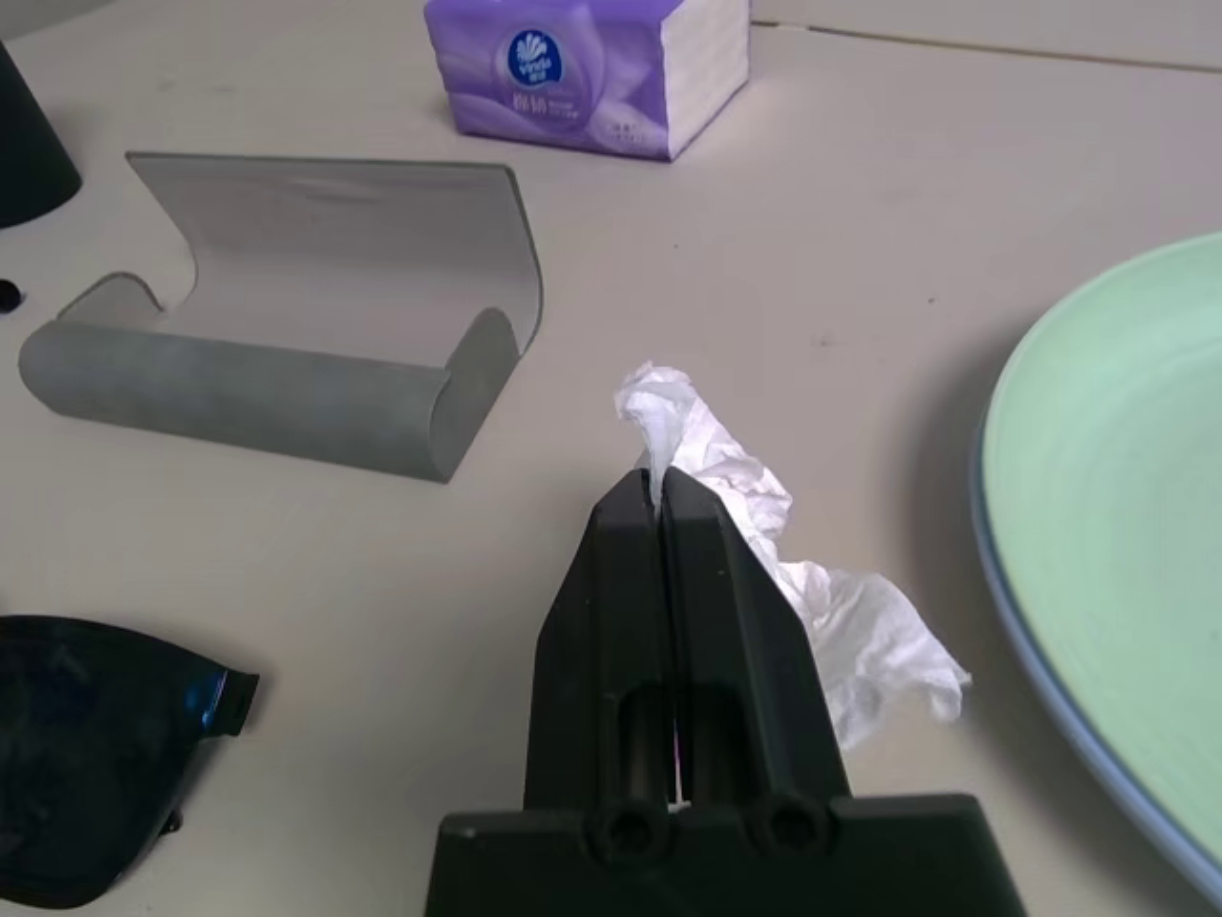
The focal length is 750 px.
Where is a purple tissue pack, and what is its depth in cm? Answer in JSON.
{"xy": [625, 77], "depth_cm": 30.6}
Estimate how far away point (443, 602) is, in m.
0.187
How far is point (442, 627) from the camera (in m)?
0.181
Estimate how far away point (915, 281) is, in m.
0.256
